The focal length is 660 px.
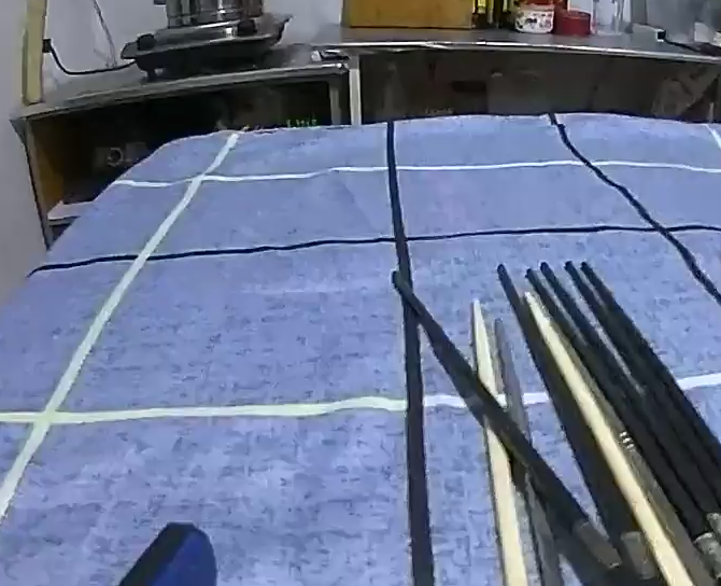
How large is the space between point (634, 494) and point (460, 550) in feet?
0.204

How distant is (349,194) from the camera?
0.479 metres

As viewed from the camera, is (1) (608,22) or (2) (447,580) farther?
(1) (608,22)

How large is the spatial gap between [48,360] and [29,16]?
1242 millimetres

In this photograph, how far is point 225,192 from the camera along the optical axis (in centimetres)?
50.5

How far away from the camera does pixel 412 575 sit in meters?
0.182

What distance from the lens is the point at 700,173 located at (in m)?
0.498

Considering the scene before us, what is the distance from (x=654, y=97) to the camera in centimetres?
154.3

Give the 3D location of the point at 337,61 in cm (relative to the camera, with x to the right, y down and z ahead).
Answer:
(-5.7, -45.0, 124.6)

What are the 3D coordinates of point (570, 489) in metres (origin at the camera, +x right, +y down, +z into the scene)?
(0.070, 0.066, 0.209)

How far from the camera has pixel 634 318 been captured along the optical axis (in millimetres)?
302

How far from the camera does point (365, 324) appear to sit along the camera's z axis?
0.313m

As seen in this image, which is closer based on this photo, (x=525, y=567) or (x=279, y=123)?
(x=525, y=567)

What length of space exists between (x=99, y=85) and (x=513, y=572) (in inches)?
55.81

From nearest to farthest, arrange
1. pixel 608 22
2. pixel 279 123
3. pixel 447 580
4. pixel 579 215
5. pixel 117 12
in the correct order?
pixel 447 580
pixel 579 215
pixel 279 123
pixel 608 22
pixel 117 12

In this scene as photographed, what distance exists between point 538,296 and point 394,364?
0.300ft

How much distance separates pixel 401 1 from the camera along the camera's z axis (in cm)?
155.0

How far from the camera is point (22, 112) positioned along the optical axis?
1.248m

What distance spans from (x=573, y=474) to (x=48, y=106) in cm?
136.3

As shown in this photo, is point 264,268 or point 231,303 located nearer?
point 231,303

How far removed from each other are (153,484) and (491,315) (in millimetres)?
175

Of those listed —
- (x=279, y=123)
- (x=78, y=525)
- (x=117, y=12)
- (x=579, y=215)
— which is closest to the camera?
(x=78, y=525)

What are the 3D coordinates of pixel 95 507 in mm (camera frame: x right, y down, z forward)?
(-98, 74, 217)
